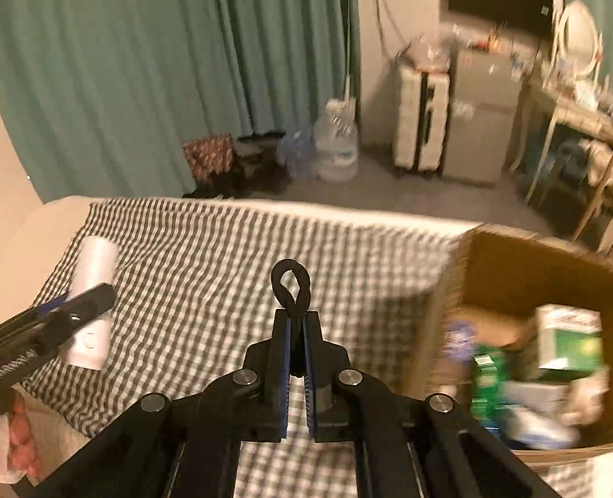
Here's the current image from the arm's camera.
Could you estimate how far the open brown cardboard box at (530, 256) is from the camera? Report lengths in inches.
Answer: I'd estimate 11.2 inches.
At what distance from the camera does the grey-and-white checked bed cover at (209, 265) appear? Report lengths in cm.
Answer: The grey-and-white checked bed cover at (209, 265) sits about 47.8 centimetres away.
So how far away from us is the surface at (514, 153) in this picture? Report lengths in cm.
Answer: About 159.8 centimetres from the camera.
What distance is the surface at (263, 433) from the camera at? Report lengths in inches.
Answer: Roughly 2.5 inches from the viewpoint.
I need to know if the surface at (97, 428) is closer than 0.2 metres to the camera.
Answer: No.
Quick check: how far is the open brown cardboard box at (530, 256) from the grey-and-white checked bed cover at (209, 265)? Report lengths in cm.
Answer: Estimated: 47.6 centimetres.
